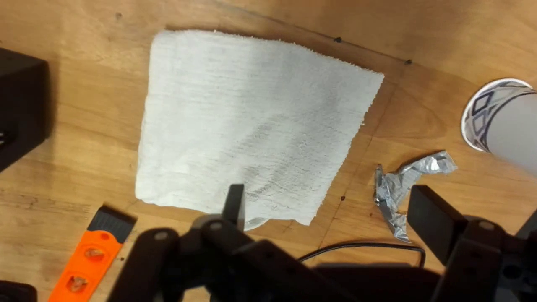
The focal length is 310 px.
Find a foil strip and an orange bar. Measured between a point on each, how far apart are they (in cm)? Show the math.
Foil strip: at (389, 199), depth ≈ 34.2 cm
Orange bar: at (87, 268), depth ≈ 35.1 cm
Gap across the image ≈ 34.9 cm
Depth gap = 35.1 - 34.2 = 0.9 cm
Total distance = sqrt(gap across the image^2 + depth gap^2) = sqrt(34.9^2 + 0.9^2) = 34.9 cm
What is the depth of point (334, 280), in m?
0.083
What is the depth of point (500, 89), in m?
0.284
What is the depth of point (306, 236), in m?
0.367
